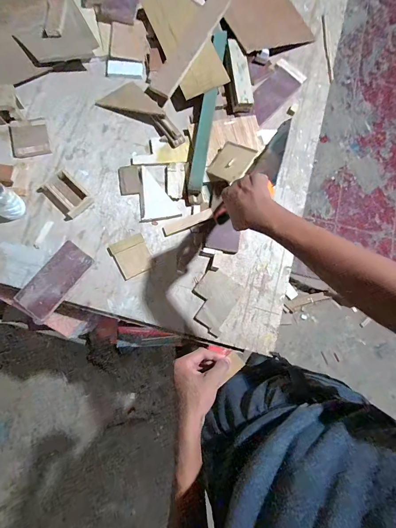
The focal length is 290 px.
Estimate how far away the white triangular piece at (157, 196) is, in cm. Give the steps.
Edge pixels: (143, 166), (144, 222)
True size ~ 15.4 cm
Size in the image = sqrt((144 - 143)**2 + (222 - 166)**2) = 56 px
Distance = focal length * true size / size in the image = 290 * 15.4 / 56 = 79.8 cm
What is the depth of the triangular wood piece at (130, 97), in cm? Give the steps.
Edge pixels: (95, 103), (164, 113)
True size ~ 20.3 cm
Size in the image = sqrt((164 - 95)**2 + (113 - 103)**2) = 70 px
Distance = focal length * true size / size in the image = 290 * 20.3 / 70 = 84.1 cm
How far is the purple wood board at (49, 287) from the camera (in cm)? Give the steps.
Edge pixels: (80, 249), (26, 313)
True size ~ 21.0 cm
Size in the image = sqrt((80 - 26)**2 + (313 - 249)**2) = 84 px
Distance = focal length * true size / size in the image = 290 * 21.0 / 84 = 72.5 cm
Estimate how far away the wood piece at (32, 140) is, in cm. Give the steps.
Edge pixels: (10, 143), (48, 136)
True size ~ 10.7 cm
Size in the image = sqrt((48 - 10)**2 + (143 - 136)**2) = 39 px
Distance = focal length * true size / size in the image = 290 * 10.7 / 39 = 79.6 cm
